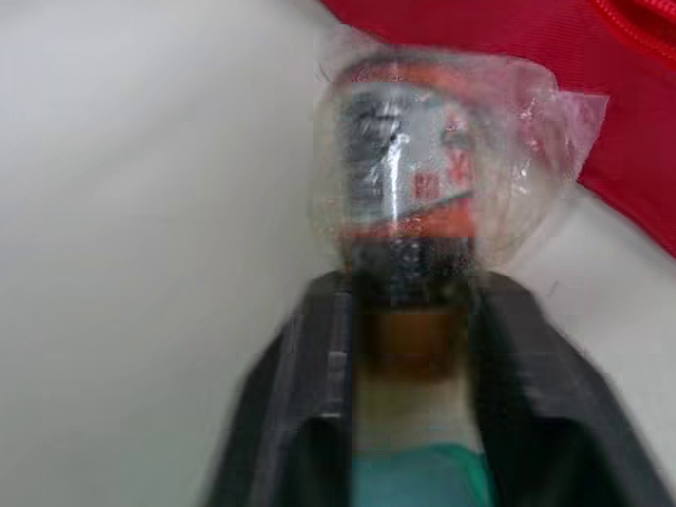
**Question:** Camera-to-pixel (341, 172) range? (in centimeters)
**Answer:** 8.6 centimetres

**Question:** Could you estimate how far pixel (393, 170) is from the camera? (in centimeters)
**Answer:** 8.4 centimetres

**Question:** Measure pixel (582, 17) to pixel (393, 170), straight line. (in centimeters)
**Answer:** 6.7 centimetres

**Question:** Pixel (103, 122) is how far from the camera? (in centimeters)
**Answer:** 11.3 centimetres

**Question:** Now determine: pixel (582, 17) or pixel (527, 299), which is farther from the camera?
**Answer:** pixel (582, 17)

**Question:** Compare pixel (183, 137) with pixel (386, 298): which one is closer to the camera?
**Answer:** pixel (386, 298)

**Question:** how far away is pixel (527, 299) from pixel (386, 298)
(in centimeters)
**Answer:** 2.4 centimetres

